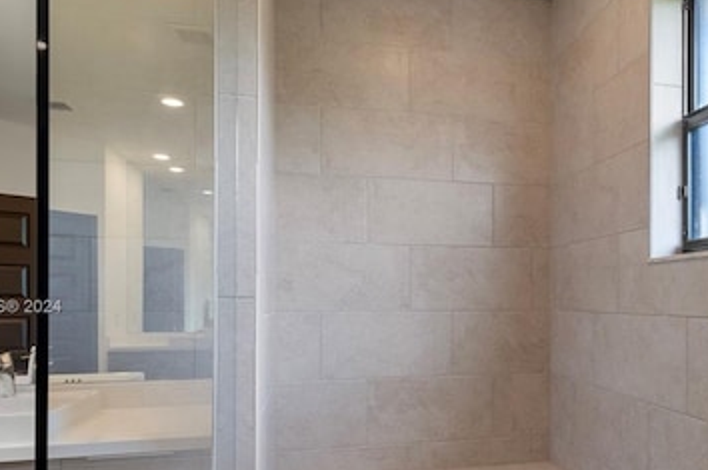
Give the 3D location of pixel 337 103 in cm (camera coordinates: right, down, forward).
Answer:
(-5, -58, 244)

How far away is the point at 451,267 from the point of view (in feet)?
7.77

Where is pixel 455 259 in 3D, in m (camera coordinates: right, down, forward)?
(0.50, 0.12, 2.38)

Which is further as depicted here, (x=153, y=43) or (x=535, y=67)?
(x=535, y=67)

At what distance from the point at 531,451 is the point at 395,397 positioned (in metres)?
0.75

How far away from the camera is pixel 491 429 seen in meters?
2.27

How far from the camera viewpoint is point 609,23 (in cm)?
200

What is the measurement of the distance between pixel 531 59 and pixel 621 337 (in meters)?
1.50

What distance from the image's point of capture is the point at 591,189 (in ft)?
6.69

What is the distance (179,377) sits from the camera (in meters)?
1.32

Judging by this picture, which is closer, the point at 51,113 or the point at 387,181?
the point at 51,113

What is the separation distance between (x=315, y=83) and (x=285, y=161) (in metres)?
0.38

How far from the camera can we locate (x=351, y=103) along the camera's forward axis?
244cm

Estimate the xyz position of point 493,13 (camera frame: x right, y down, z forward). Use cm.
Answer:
(71, -107, 255)

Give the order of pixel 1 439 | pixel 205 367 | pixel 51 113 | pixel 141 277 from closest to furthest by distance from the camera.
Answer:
pixel 51 113, pixel 141 277, pixel 205 367, pixel 1 439

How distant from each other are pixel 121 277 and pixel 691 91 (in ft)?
5.99

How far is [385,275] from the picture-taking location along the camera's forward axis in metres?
2.35

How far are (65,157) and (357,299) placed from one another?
5.30 feet

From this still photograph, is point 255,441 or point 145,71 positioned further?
point 255,441

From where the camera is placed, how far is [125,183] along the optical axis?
3.65 ft

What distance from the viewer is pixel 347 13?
2.51m

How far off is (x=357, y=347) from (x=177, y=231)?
1.19 meters

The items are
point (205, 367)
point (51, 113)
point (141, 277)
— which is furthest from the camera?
point (205, 367)
